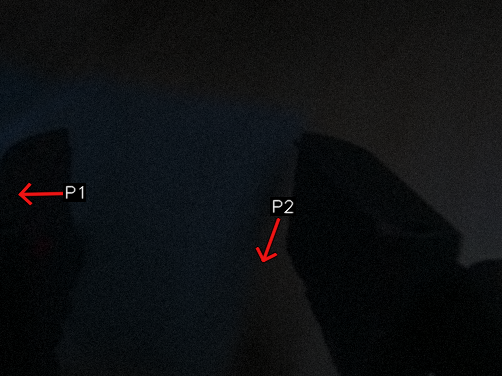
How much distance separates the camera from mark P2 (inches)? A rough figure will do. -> 5
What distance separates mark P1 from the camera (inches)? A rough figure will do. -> 3
